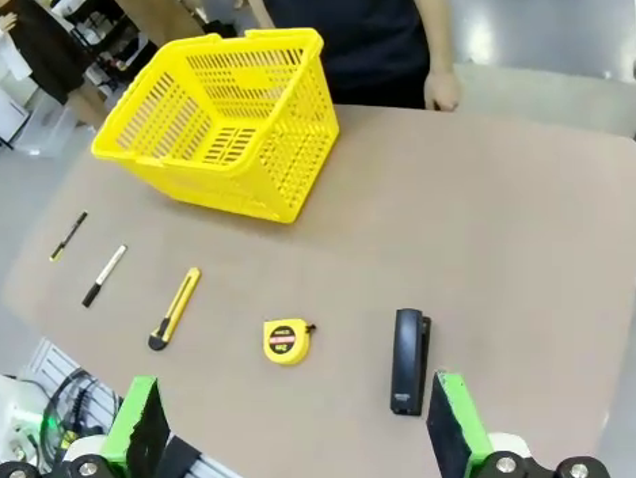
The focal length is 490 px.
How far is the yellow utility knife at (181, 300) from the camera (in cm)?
77.0
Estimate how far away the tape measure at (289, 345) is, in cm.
64.2
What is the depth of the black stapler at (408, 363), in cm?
54.1
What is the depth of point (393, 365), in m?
0.52
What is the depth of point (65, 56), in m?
2.09
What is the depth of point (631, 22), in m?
1.71
